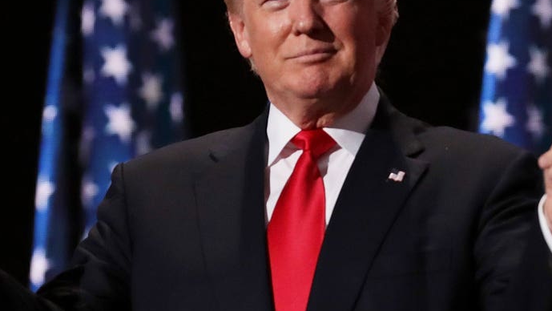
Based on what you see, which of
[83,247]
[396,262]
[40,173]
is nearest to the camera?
[396,262]

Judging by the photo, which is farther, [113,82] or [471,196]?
[113,82]

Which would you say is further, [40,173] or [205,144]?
[40,173]

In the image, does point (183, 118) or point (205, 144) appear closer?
point (205, 144)

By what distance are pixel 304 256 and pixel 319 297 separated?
158mm

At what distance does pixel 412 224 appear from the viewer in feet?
9.63

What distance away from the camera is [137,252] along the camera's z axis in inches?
126

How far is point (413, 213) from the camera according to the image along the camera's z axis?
117 inches

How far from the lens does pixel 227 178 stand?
3.22 metres

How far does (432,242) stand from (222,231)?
326 millimetres

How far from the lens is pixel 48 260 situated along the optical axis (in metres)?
8.02

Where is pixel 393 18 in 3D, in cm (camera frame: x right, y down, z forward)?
(19, -22, 357)

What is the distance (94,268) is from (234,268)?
0.39 metres

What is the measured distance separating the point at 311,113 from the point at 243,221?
282 millimetres

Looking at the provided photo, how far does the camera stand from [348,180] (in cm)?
303

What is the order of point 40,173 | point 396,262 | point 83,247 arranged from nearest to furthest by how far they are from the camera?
1. point 396,262
2. point 83,247
3. point 40,173

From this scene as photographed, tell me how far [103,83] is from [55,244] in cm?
71

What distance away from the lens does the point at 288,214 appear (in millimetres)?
3044

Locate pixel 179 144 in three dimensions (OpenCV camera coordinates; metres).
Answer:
(-0.15, -0.02, 3.50)

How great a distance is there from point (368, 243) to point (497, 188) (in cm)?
21

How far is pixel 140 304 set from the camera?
3.10m

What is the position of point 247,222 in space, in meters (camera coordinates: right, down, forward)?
(-0.04, 0.09, 3.04)

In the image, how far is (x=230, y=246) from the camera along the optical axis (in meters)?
3.02
